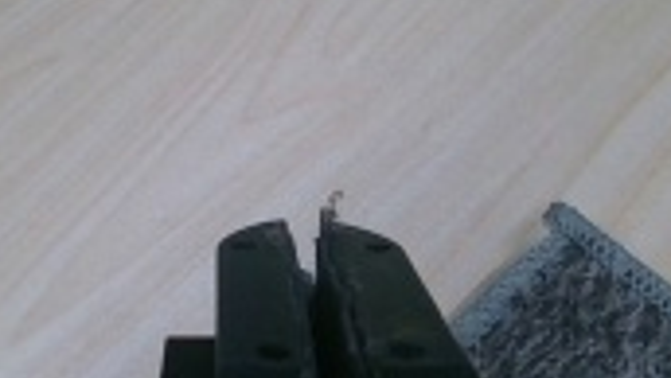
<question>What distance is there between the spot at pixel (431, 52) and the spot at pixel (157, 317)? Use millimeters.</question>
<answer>My estimate is 91 mm.</answer>
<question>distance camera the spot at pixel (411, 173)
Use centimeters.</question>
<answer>The spot at pixel (411, 173) sits about 19.6 cm away.</answer>
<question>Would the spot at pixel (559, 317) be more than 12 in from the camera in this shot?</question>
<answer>No.</answer>
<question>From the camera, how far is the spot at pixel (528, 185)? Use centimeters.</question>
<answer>Close to 19.4 cm.</answer>
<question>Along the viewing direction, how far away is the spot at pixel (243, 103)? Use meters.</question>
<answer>Depth: 0.207 m.</answer>
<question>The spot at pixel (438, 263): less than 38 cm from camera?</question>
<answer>Yes.</answer>
